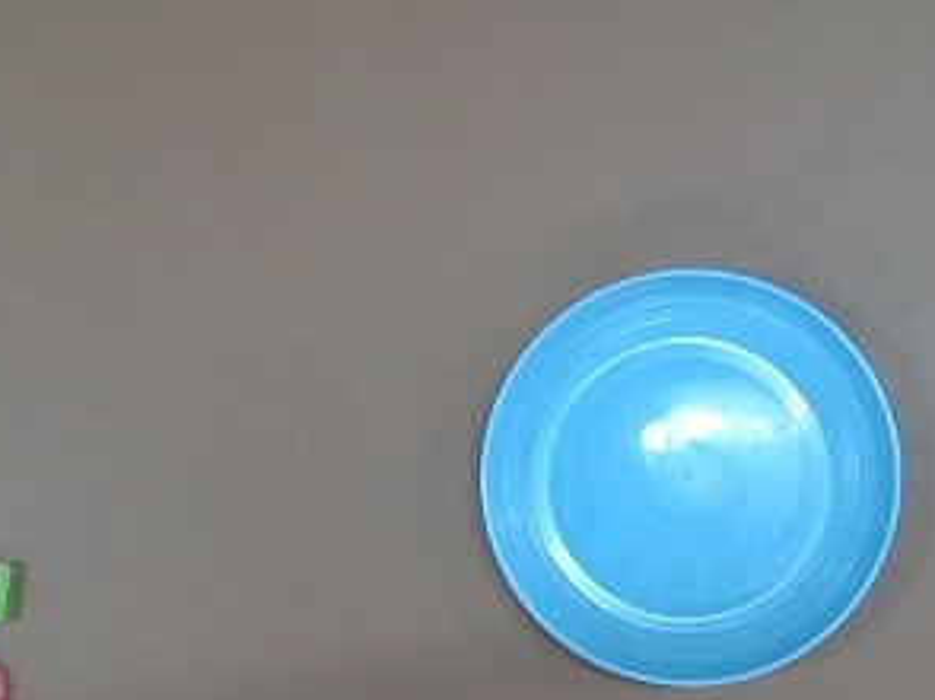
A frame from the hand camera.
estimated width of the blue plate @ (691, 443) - 7.7 in
